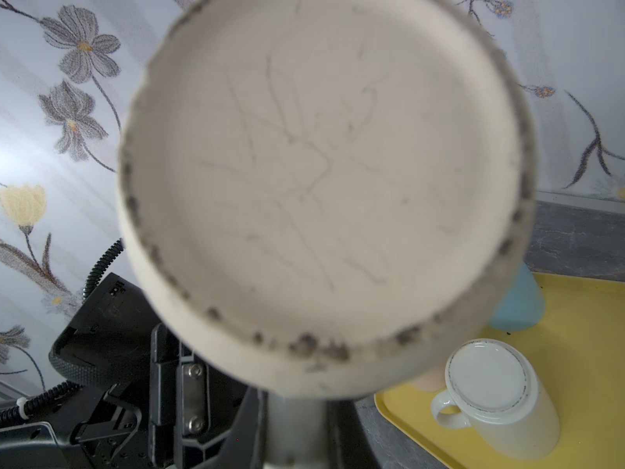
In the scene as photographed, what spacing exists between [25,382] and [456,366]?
79.8 centimetres

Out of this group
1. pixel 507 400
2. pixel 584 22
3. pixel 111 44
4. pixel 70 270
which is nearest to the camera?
pixel 507 400

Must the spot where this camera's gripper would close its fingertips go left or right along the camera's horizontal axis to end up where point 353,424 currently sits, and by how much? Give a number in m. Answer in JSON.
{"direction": "right", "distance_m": 0.017}

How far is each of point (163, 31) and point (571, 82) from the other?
25.35 inches

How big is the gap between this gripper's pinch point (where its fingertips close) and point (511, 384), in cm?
28.1

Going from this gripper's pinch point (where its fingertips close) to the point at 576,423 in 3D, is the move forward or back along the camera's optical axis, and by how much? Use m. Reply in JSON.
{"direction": "forward", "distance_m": 0.195}

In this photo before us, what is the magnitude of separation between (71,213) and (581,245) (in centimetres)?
84.9

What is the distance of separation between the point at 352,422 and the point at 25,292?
0.70 metres

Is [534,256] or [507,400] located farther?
[534,256]

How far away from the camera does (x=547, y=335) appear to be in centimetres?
35.3

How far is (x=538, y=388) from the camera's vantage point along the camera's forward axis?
0.26 meters

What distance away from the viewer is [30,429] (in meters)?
0.18

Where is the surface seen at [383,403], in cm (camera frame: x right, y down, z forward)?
(10.6, 23.8, 41.7)

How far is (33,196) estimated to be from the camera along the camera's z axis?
0.45 metres

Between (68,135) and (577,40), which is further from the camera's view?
(68,135)

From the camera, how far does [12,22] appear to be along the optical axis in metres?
0.38

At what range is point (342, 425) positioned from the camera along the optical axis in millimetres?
73

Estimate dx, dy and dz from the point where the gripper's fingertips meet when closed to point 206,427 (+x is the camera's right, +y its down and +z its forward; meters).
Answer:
(-0.044, 0.038, 0.030)

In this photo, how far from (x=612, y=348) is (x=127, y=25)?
2.637ft

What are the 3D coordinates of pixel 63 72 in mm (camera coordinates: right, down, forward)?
(-428, -260, 421)

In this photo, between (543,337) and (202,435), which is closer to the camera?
(202,435)

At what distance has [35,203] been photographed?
453 mm

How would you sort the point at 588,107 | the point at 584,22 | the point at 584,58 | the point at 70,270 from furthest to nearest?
the point at 70,270, the point at 588,107, the point at 584,58, the point at 584,22

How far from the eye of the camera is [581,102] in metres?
0.38

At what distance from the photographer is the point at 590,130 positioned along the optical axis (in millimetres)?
399

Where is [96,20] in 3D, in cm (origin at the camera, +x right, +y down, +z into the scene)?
(-36.8, -34.0, 41.8)
